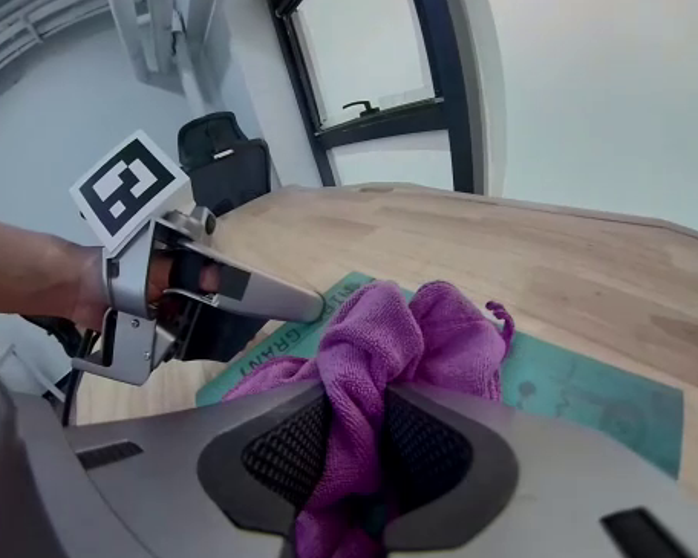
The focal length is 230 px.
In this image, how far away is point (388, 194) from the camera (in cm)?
48.7

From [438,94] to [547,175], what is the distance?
40.6cm

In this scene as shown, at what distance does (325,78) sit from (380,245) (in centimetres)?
113.8

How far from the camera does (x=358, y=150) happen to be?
1.016m

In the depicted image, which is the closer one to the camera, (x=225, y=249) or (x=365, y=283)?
(x=365, y=283)

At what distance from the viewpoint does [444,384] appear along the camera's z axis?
0.337 feet

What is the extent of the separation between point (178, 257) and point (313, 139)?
1299 millimetres

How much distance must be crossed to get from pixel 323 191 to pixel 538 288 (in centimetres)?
63.8

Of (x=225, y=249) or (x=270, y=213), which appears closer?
(x=225, y=249)

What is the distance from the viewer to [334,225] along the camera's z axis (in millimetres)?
431

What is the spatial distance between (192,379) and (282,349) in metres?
0.133

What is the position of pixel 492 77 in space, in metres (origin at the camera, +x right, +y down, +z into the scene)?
(0.401, -0.578, 0.450)

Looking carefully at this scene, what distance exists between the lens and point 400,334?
10.3 cm

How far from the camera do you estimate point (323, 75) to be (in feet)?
3.016

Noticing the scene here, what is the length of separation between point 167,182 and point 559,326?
286mm

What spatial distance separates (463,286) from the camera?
0.208m

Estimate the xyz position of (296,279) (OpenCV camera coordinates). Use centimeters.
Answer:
(-7.1, 0.0, 31.0)

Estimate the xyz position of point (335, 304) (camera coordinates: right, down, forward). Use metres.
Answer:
(-0.011, 0.021, 0.187)

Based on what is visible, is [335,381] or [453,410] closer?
[453,410]

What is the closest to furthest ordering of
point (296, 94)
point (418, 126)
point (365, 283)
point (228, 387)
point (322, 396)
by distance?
point (322, 396) → point (228, 387) → point (365, 283) → point (418, 126) → point (296, 94)

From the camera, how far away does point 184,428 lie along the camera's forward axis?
5.6 cm

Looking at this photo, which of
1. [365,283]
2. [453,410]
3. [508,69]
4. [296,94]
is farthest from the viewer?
[296,94]

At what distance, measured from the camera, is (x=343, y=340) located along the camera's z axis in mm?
103
